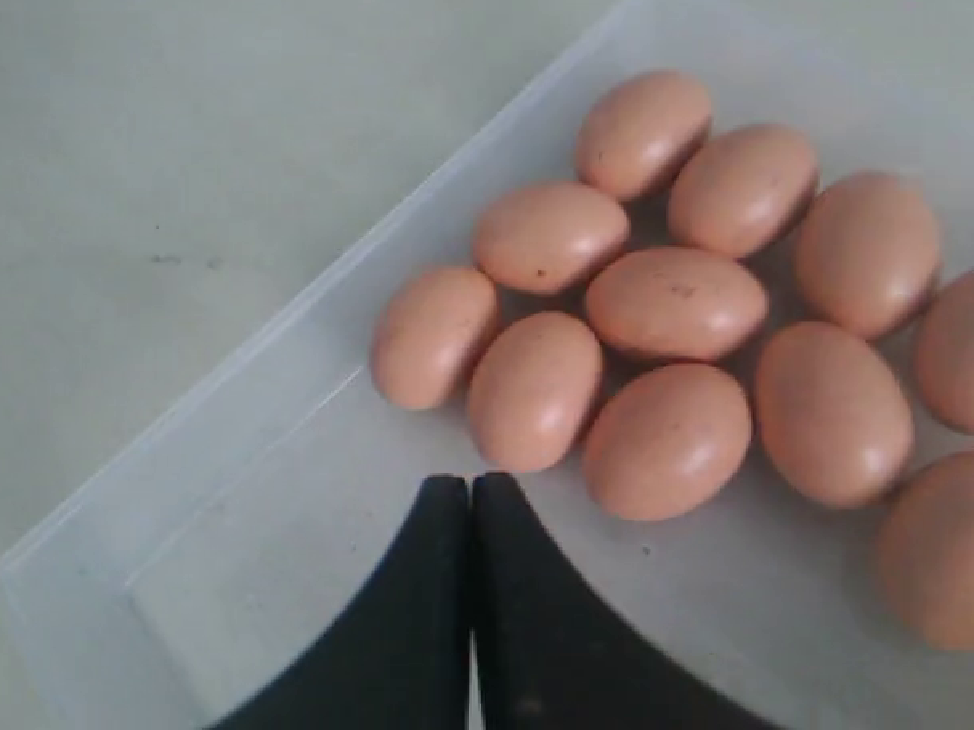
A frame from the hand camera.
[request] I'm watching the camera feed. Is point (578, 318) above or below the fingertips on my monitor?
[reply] Above
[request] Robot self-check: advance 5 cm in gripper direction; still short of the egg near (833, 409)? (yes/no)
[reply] Yes
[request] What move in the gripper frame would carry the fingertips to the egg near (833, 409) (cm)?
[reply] right: 10.6 / down: 3.1 / forward: 10.1
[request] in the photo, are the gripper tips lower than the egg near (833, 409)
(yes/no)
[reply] Yes
